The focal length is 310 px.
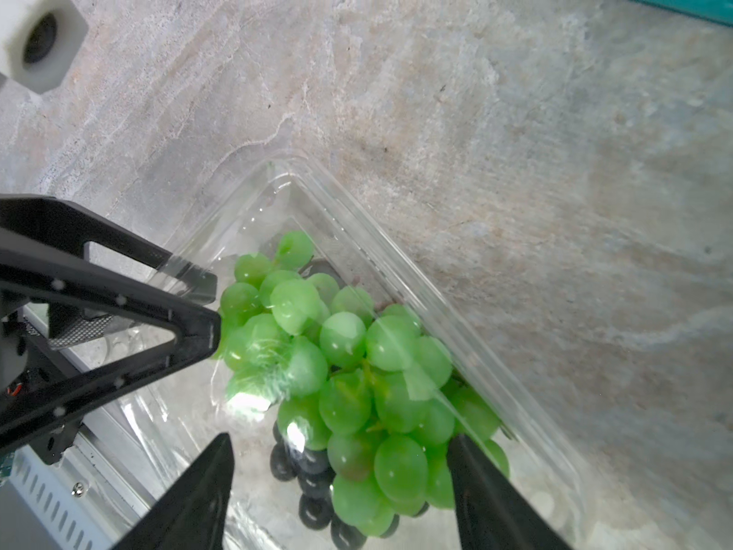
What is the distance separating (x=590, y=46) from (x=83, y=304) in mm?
253

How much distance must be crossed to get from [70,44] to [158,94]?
0.648 feet

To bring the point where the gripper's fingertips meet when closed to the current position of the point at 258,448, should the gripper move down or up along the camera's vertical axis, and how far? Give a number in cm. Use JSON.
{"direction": "down", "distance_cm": 5.4}

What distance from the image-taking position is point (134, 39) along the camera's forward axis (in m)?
0.258

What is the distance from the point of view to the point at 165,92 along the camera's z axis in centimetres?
24.3

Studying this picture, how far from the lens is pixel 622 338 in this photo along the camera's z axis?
0.158 metres

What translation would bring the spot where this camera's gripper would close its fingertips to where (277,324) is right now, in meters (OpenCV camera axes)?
(-0.034, -0.031, 0.033)

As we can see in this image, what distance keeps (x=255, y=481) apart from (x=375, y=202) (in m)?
0.185

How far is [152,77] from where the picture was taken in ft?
0.813

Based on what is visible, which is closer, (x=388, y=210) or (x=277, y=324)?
(x=277, y=324)

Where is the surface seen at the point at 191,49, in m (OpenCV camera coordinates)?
(-0.140, -0.167, 0.238)

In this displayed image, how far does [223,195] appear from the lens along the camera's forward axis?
8.71 inches

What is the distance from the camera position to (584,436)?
15.9 centimetres

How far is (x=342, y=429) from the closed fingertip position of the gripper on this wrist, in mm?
18

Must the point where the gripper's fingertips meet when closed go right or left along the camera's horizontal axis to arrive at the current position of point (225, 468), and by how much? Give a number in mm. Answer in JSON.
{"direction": "left", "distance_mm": 32}

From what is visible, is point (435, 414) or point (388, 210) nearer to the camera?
point (435, 414)

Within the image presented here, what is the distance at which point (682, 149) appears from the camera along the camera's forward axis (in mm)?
157

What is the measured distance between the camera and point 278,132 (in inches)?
8.37

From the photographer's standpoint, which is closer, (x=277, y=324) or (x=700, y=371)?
(x=277, y=324)

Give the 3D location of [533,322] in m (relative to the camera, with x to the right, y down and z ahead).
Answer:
(0.088, 0.024, 0.168)

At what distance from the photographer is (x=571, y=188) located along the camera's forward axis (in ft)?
0.549

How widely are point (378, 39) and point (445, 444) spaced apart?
21.7cm

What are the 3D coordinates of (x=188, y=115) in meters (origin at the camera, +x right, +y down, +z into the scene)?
(-0.140, -0.116, 0.235)

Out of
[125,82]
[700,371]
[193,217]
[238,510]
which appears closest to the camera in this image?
[238,510]

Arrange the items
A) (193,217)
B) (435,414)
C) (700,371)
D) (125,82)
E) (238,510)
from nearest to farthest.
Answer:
(238,510) → (435,414) → (700,371) → (193,217) → (125,82)

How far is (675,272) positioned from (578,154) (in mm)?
70
